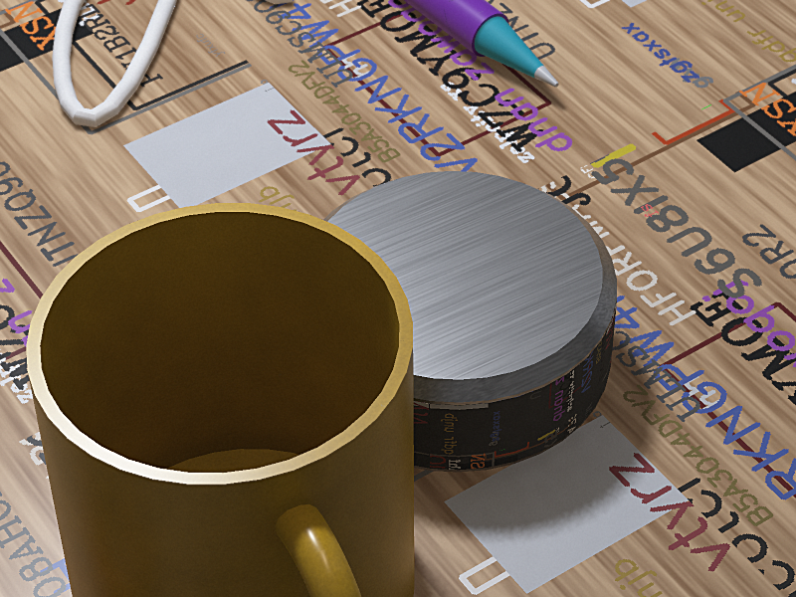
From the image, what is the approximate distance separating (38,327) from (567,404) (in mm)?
146

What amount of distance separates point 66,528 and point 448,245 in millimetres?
137

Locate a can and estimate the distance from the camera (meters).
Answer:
[493, 311], 0.542 meters

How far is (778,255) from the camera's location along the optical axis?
23.83 inches

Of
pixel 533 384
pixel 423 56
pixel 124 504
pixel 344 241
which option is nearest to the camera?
pixel 124 504

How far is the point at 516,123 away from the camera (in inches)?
25.44

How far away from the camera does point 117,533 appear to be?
45.5 centimetres

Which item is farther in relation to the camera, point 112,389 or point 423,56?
point 423,56

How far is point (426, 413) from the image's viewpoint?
0.530m

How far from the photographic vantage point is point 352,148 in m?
0.639

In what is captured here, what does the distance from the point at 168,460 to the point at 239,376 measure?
0.032 meters

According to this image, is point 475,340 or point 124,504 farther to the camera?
point 475,340

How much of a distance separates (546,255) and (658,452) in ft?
0.194

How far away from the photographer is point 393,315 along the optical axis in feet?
1.555

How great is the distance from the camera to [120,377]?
513 millimetres

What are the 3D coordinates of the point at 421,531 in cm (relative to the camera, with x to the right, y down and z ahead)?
(0.6, 5.9, 53.7)

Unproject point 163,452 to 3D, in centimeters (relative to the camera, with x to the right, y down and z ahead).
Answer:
(-6.0, 3.9, 54.2)

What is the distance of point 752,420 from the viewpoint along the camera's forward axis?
56.2cm
